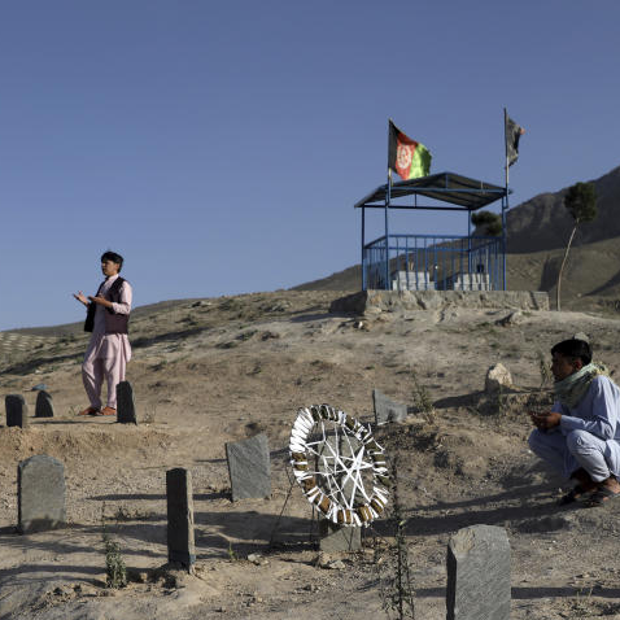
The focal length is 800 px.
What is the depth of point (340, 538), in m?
6.199
